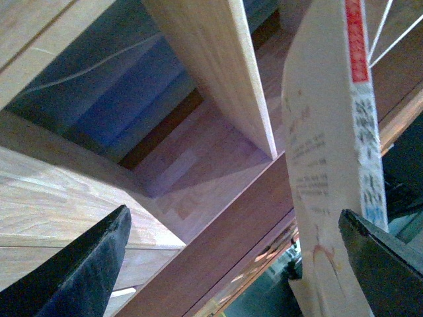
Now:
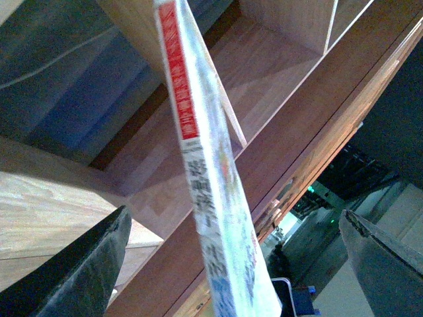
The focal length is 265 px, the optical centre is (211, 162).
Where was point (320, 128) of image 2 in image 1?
hidden
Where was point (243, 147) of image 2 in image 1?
[273, 159]
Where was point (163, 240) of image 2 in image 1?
[185, 244]
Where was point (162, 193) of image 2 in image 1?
[188, 198]
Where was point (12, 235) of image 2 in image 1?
[55, 224]
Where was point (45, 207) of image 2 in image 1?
[82, 201]
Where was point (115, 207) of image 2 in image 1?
[142, 207]
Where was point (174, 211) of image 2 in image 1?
[199, 217]
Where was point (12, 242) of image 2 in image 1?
[56, 231]
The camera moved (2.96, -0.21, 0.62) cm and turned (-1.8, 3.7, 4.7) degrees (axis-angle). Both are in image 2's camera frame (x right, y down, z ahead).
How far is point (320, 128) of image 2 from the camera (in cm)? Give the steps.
In image 1: hidden, so can't triangulate
Depth ≈ 74.8 cm
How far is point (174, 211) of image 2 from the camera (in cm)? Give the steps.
In image 1: (199, 217)
Lens distortion: small
With the camera's turn undone = (199, 217) rotated by (1.8, -3.7, -4.7) degrees = (186, 210)
Parallax in x = 186 - 174 = 12 px
Pixels from centre = 186 - 211 = -25 px
Depth = (focal length · move right - pixels from centre · move ahead) / parallax = (265 · 2.96 - (-25) · 0.62) / 12 = (784.4 - (-15.5)) / 12 = 799.9 / 12 = 66.7 cm
